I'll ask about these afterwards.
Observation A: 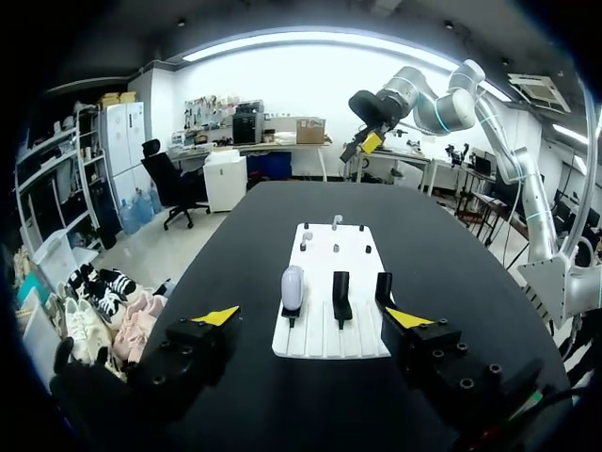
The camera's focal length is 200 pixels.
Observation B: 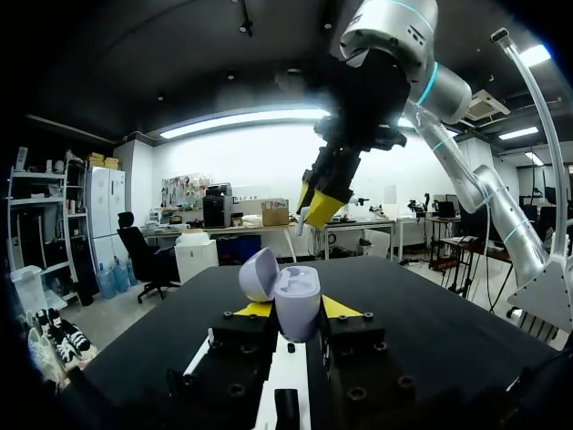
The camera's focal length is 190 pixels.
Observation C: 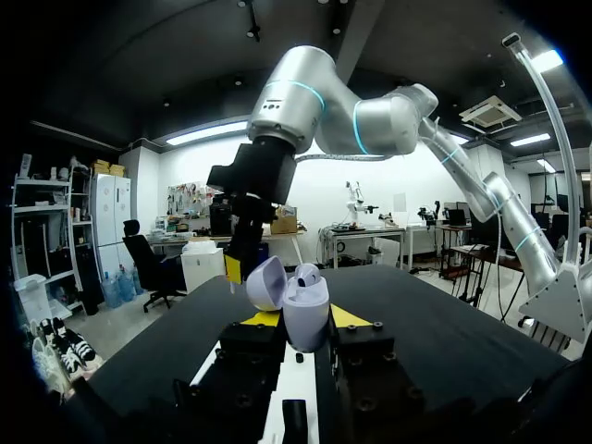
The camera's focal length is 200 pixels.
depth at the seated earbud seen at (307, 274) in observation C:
0.107 meters.
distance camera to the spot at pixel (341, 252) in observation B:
2.904 meters.
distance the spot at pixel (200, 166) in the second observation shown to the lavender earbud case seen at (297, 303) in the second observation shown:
3.597 meters.
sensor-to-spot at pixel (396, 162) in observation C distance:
3.164 meters.
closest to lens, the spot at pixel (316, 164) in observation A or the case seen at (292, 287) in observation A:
The case seen at (292, 287) in observation A.
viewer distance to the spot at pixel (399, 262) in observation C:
2.629 meters.
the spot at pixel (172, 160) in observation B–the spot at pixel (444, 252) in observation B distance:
5.308 meters.
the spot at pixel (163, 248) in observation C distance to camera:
2.922 meters.
